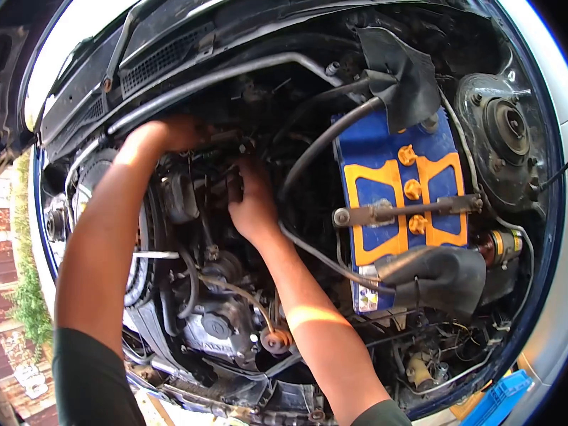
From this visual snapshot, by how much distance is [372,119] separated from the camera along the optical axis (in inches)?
9.29

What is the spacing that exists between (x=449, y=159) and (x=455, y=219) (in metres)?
0.07

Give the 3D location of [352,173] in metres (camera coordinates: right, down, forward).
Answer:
(0.080, -0.045, 0.243)

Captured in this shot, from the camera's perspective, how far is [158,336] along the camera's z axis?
329mm

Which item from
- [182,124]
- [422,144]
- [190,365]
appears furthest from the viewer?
[190,365]

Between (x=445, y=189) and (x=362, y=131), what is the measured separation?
0.13m

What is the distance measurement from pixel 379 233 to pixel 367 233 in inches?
0.60

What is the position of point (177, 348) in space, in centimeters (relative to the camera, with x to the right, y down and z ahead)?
(-21.6, 28.8, 35.3)

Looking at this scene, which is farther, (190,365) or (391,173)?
(190,365)

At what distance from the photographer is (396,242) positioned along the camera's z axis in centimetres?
23.4

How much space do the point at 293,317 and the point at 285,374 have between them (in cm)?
33.2

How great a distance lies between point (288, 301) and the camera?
0.30 meters

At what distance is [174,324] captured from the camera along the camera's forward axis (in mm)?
315

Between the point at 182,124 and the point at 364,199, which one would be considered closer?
the point at 364,199

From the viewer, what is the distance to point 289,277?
29.9cm

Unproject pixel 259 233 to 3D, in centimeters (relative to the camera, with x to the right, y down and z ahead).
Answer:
(-3.6, 3.1, 32.1)

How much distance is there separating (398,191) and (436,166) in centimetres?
6.4

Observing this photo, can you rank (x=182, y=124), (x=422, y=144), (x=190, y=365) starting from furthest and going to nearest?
(x=190, y=365) → (x=182, y=124) → (x=422, y=144)

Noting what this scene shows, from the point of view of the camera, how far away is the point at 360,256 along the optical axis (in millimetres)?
244

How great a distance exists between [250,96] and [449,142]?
1.086 ft

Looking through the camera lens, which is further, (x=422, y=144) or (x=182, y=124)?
(x=182, y=124)

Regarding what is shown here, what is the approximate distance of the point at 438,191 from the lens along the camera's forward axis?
219 millimetres

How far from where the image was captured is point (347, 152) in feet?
0.80
